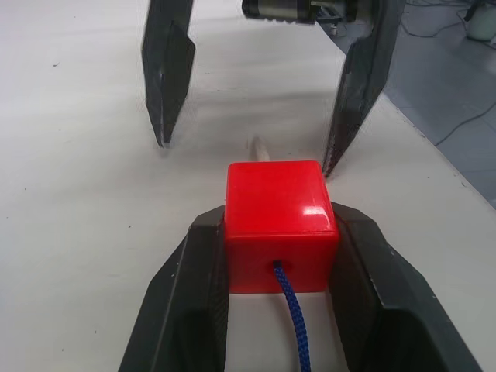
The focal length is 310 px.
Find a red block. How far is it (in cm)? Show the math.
Pixel: (280, 225)
Opposite edges: (225, 228), (337, 226)
Size in the image = sqrt((337 - 225)**2 + (228 - 226)**2) = 112 px
Real size ~ 2.9 cm
Distance = focal length * real size / size in the image = 310 * 2.9 / 112 = 8.0 cm
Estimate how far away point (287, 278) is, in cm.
8.5
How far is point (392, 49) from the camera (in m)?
0.105
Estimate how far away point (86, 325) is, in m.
0.087
